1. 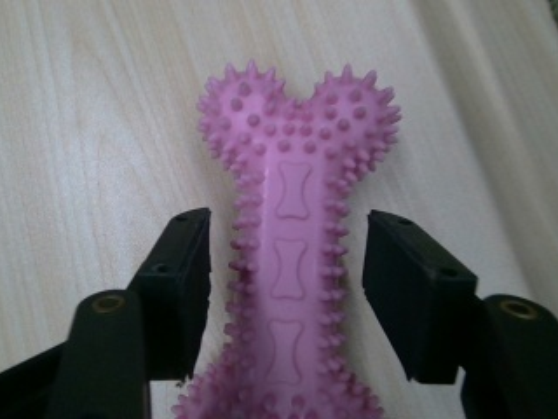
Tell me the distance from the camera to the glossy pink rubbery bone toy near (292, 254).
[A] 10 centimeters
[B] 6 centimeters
[A] 10 centimeters
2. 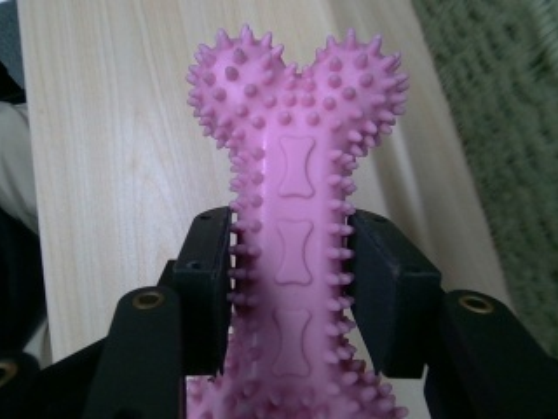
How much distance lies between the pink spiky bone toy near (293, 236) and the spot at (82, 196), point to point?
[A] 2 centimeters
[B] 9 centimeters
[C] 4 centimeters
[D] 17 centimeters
[D] 17 centimeters
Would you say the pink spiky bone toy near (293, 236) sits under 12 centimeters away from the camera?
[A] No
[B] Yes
[B] Yes
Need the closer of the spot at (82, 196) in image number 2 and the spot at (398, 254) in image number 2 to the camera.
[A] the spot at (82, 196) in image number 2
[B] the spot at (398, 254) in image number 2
[B] the spot at (398, 254) in image number 2
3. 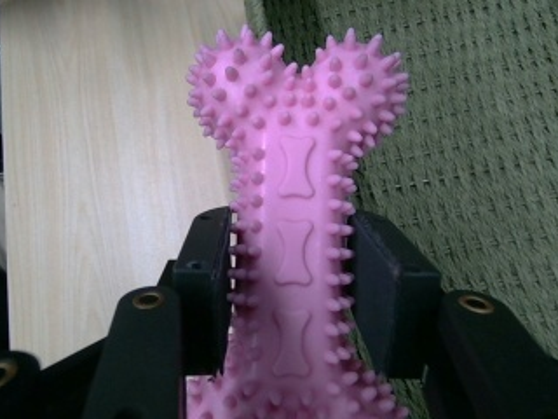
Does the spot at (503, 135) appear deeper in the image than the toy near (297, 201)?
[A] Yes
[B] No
[A] Yes
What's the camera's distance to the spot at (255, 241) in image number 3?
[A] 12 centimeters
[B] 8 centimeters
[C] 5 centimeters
[B] 8 centimeters
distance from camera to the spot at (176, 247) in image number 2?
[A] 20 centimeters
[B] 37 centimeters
[A] 20 centimeters
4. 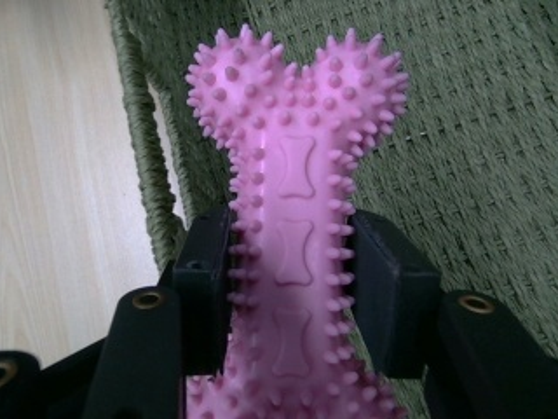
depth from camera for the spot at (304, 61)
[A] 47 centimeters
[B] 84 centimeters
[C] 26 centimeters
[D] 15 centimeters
[C] 26 centimeters
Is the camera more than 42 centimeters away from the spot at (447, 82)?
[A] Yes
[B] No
[B] No
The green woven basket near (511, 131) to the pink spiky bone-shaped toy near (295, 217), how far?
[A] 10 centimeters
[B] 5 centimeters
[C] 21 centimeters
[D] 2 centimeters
[C] 21 centimeters
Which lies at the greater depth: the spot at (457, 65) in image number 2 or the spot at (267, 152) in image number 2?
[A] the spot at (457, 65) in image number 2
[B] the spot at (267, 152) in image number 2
[A] the spot at (457, 65) in image number 2
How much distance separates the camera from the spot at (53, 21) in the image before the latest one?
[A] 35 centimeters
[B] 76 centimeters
[A] 35 centimeters
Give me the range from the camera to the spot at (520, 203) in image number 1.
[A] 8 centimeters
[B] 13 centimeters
[B] 13 centimeters
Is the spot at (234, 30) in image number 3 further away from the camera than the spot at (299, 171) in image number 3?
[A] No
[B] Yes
[B] Yes
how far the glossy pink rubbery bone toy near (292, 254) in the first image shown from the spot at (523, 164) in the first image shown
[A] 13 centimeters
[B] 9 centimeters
[B] 9 centimeters
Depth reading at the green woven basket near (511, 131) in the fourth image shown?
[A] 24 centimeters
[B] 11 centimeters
[A] 24 centimeters
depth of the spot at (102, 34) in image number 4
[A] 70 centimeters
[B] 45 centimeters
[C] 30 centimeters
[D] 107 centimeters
[C] 30 centimeters
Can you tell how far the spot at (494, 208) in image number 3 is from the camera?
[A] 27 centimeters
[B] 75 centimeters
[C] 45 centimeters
[A] 27 centimeters
